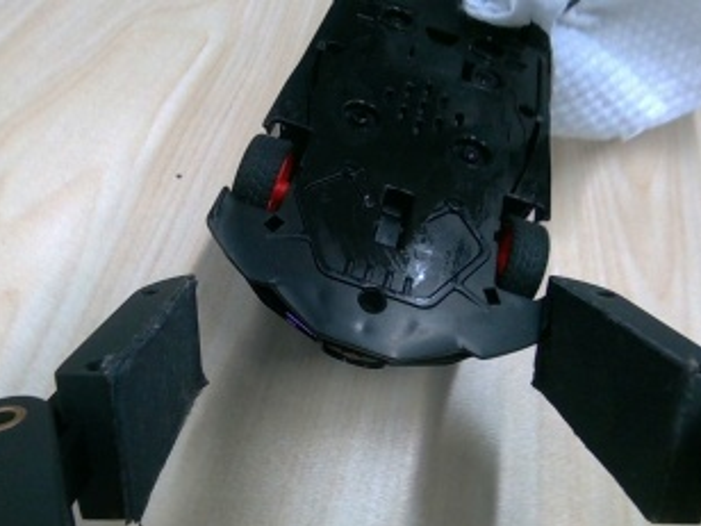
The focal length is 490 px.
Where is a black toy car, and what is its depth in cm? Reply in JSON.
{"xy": [383, 240], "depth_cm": 8.5}
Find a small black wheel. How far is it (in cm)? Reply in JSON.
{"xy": [524, 240], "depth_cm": 8.7}
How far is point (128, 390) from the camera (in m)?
0.06
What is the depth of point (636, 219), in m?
0.16
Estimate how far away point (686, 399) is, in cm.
6.1
